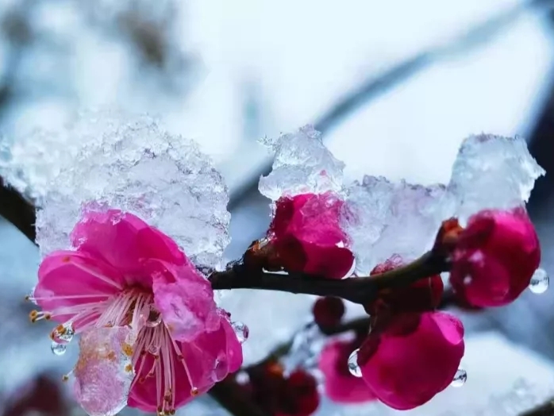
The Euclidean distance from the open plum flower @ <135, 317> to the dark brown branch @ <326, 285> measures two centimetres.
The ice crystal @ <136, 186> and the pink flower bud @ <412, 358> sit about three centimetres from each other.
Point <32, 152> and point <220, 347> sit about five centimetres from each other.
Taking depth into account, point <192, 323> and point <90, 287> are two centimetres apart.
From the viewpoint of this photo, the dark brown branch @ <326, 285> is eleven centimetres away.
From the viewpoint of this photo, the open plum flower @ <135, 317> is eleven centimetres away.
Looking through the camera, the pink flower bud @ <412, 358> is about eleven centimetres away.
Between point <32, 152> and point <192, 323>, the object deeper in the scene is point <32, 152>.
